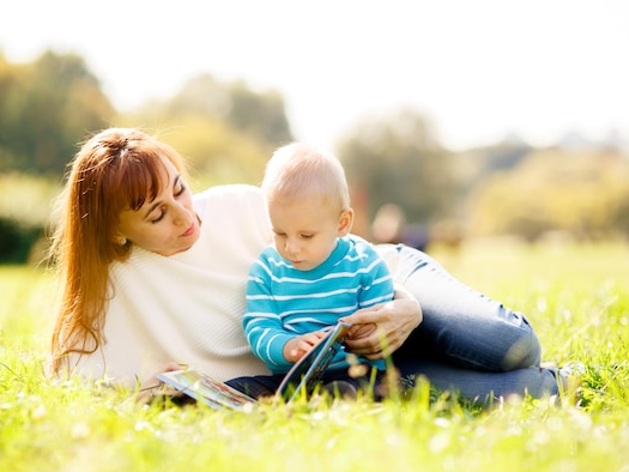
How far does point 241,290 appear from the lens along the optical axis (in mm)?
3257

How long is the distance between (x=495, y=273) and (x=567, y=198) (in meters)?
24.5

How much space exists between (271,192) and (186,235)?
1.97 ft

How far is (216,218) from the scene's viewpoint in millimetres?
3417

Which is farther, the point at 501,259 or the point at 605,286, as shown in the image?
the point at 501,259

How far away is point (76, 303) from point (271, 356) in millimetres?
994

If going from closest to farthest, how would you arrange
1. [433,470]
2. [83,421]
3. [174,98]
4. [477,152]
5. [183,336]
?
[433,470] → [83,421] → [183,336] → [174,98] → [477,152]

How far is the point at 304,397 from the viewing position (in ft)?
7.57

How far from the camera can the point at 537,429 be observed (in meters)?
2.09

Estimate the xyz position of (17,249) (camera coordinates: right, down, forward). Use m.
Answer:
(-7.48, 0.35, 16.11)

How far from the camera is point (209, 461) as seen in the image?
181 centimetres

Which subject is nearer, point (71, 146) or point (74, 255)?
point (74, 255)

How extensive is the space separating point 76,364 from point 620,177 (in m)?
32.6

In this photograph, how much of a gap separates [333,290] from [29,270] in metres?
11.8

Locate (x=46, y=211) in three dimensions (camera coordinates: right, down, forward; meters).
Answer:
(-6.88, -0.63, 16.42)

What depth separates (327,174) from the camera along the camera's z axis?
2.77 meters

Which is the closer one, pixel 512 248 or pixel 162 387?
pixel 162 387

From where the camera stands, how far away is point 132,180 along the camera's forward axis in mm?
2917

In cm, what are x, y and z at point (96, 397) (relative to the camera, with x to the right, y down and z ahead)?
(-87, 65, 257)

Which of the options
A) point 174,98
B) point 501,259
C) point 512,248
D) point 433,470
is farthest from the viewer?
point 174,98

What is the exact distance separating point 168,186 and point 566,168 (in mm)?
41548

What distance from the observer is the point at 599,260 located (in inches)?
626

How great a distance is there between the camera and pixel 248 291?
3038 mm
